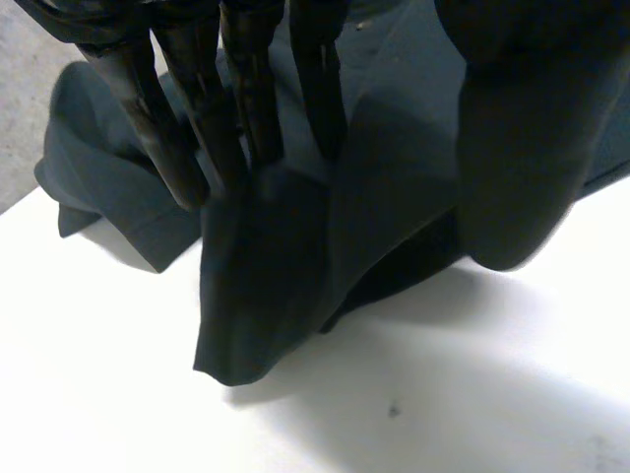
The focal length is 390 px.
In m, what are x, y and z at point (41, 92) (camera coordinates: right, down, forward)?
(-0.424, -0.228, 0.592)

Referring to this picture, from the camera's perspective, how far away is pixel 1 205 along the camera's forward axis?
572 millimetres

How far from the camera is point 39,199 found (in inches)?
20.35

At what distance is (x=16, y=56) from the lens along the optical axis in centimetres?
56.5

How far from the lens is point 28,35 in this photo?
22.51 inches

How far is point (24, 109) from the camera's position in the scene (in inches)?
22.76

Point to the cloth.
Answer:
[267, 286]

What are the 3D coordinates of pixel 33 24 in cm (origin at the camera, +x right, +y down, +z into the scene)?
(-42.4, -32.4, 57.7)

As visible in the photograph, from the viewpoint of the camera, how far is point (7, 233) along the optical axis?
464 mm

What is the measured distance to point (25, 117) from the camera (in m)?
0.580

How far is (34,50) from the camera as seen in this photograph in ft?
1.902
